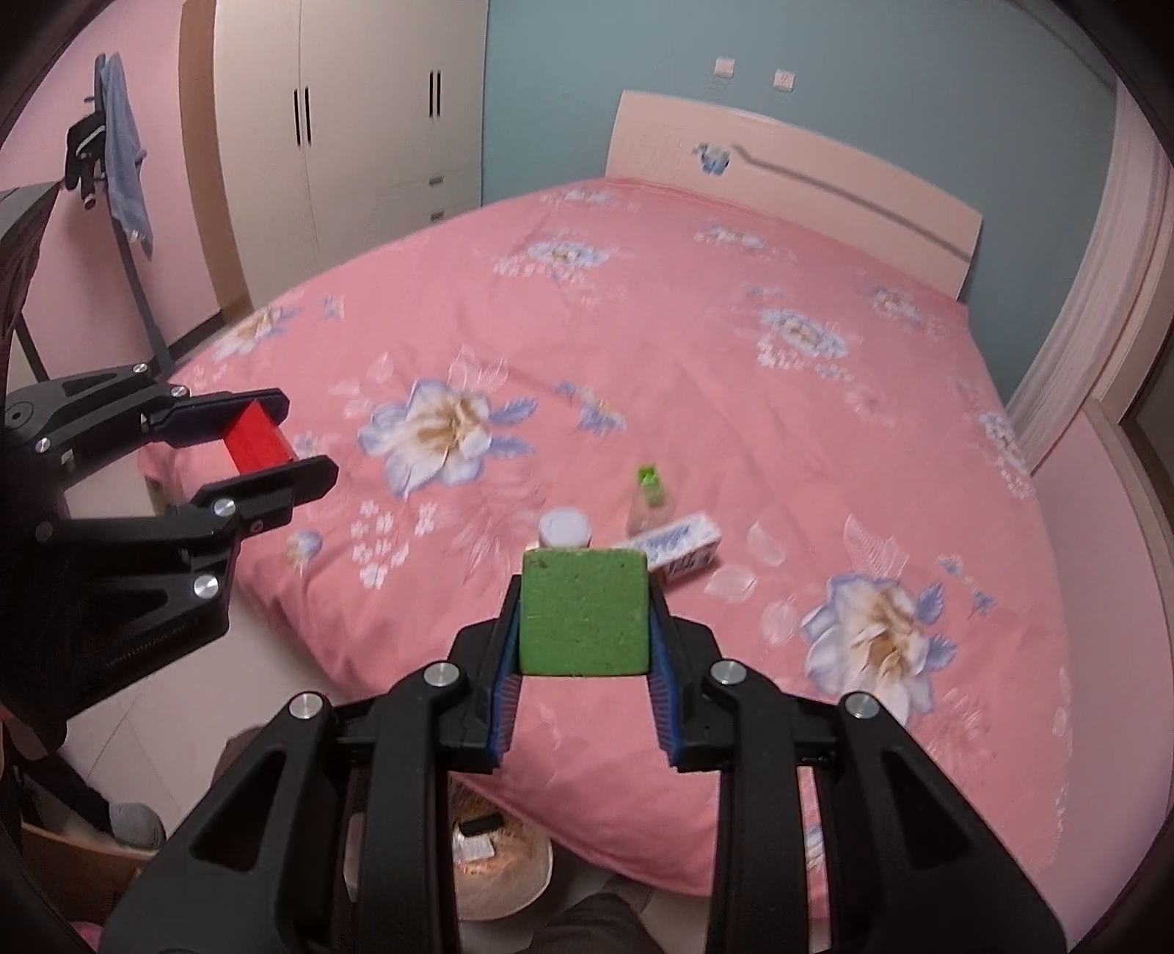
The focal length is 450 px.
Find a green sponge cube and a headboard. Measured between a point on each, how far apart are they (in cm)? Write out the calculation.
Green sponge cube: at (585, 601), depth ≈ 9.8 cm
Headboard: at (752, 160), depth ≈ 153.6 cm
Gap across the image ≈ 164.9 cm
Depth gap = 153.6 − 9.8 = 143.8 cm
Total distance = √(gap across the image² + depth gap²) = √(164.9² + 143.8²) = 218.8 cm
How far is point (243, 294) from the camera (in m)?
1.48
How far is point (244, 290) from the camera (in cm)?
144.3
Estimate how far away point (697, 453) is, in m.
0.59
